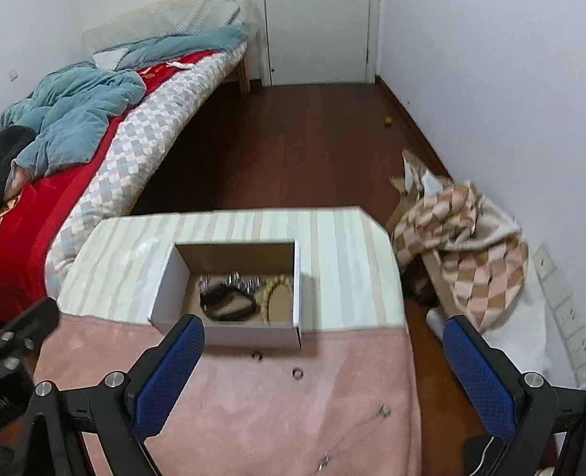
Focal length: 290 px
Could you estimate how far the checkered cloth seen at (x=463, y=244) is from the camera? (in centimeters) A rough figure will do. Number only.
69
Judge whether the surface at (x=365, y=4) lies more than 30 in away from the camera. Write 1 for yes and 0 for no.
1
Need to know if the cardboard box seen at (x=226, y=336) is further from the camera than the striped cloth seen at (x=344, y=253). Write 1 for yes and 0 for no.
0
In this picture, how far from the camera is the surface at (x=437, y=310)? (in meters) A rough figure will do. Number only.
0.74
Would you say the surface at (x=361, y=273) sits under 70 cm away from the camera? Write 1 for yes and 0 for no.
1
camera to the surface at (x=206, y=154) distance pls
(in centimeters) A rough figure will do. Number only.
151
